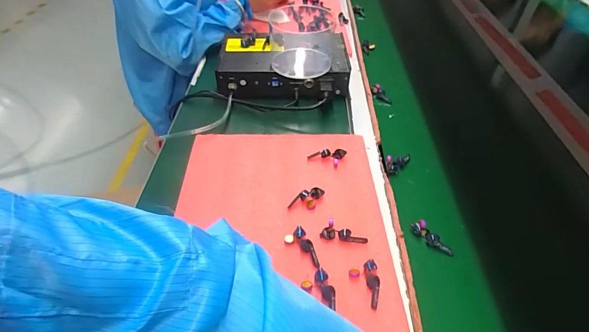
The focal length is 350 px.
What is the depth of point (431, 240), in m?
0.420
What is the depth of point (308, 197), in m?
0.450
